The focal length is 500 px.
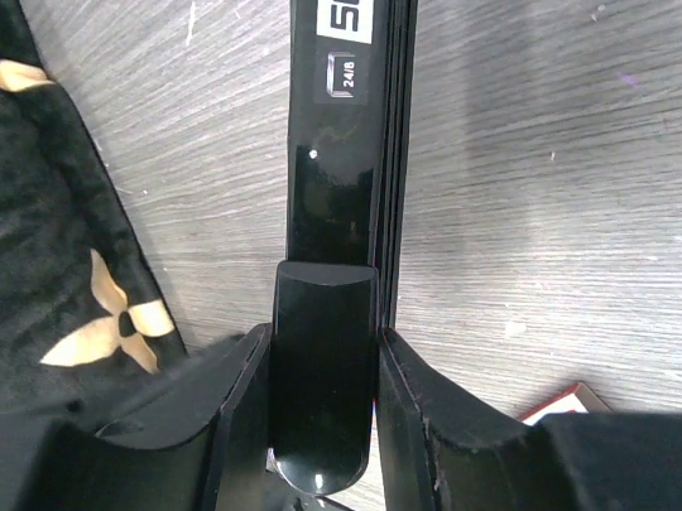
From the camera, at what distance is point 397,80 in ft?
0.421

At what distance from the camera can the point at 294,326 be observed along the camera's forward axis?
0.420ft

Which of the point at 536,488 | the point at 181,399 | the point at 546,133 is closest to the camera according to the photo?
the point at 536,488

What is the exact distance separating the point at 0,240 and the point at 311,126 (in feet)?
1.191

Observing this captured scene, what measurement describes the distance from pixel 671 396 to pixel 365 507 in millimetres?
263

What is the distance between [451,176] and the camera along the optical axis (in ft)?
0.719

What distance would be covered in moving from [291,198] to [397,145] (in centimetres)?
3.1

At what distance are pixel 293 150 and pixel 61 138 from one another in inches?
14.75

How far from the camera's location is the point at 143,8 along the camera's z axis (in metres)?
0.308

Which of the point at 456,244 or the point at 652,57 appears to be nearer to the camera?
the point at 652,57

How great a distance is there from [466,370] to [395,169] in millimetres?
159

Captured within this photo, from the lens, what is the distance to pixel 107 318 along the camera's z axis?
0.439m

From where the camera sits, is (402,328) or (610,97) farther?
(402,328)

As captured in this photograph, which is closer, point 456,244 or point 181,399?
point 181,399

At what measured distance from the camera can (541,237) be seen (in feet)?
0.669

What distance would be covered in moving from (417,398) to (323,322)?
43 mm

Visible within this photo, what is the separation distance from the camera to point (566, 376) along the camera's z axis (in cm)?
22.2

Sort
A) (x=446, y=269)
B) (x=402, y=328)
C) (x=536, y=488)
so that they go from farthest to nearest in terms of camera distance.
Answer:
(x=402, y=328), (x=446, y=269), (x=536, y=488)

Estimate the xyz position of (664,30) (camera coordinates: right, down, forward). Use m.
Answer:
(0.098, -0.068, 0.153)

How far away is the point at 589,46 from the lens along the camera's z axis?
0.548 ft

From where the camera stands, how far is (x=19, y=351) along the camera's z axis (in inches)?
15.31

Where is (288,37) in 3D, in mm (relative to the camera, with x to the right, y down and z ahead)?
(-26, -106, 246)

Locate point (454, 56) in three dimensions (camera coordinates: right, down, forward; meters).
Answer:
(0.044, -0.078, 0.197)
